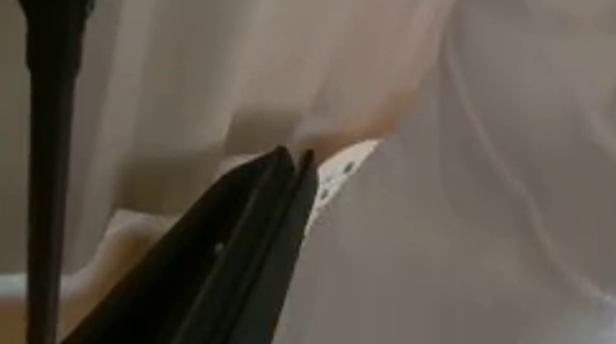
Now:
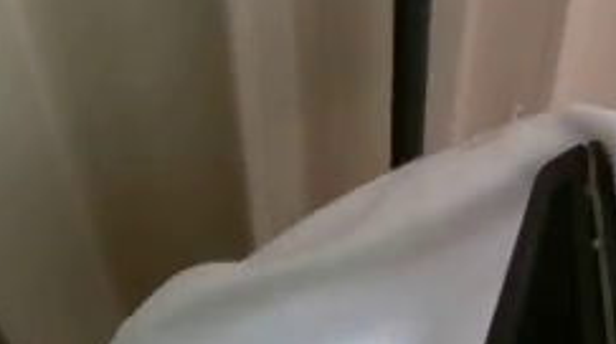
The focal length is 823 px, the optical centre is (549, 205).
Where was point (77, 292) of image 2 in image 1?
out of view
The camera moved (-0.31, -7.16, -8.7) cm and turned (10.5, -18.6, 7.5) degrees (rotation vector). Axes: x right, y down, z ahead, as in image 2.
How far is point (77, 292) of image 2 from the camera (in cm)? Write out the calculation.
In image 1: out of view, so can't triangulate
Estimated depth ≈ 64.6 cm
